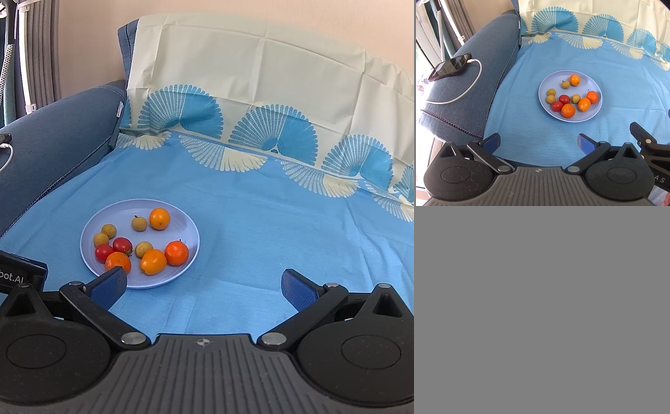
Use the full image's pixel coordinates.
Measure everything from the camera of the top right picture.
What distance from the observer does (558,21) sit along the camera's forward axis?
49.9cm

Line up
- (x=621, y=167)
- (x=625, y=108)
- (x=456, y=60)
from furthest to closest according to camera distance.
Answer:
1. (x=625, y=108)
2. (x=456, y=60)
3. (x=621, y=167)

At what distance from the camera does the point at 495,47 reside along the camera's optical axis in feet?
1.178

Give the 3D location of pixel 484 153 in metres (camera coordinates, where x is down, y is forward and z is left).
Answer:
(0.034, 0.075, 0.040)

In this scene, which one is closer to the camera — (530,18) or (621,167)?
(621,167)

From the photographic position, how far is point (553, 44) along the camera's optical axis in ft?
1.689

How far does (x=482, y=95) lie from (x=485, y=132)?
0.100m

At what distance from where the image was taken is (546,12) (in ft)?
1.548

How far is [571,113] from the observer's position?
30.4 cm

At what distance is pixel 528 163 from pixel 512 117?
0.134 meters

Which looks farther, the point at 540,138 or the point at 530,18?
the point at 530,18

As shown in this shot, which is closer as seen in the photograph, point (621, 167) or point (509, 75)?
point (621, 167)

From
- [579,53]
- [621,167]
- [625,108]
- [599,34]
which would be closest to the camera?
[621,167]

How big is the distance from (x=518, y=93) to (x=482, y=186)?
0.342 meters

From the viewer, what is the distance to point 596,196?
0.037 metres

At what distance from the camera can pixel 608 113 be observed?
1.029 feet

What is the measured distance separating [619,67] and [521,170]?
54.7cm

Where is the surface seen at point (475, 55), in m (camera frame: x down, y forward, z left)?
(-0.156, 0.297, 0.192)

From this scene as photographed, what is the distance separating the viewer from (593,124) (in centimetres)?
30.3

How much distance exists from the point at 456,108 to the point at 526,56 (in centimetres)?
36.3

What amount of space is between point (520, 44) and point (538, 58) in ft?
0.638

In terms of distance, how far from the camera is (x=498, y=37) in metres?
0.387

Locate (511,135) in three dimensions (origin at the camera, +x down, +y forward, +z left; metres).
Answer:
(0.075, 0.301, 0.075)
